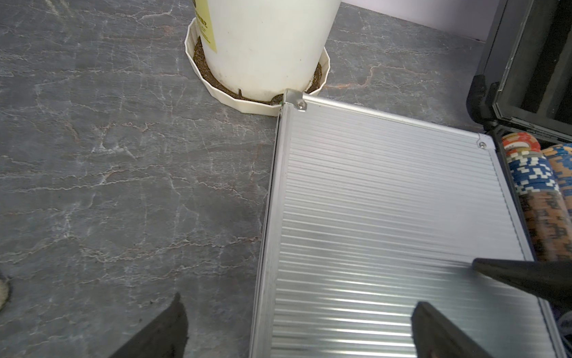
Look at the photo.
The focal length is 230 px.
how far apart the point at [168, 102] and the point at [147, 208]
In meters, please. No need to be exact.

~0.11 meters

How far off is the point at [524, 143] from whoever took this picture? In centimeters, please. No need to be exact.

~24 centimeters

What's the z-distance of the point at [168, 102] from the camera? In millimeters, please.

~246 millimeters

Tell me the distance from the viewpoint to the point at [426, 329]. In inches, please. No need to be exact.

~3 inches

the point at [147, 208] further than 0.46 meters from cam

no

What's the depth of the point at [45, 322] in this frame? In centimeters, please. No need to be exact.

~16 centimeters

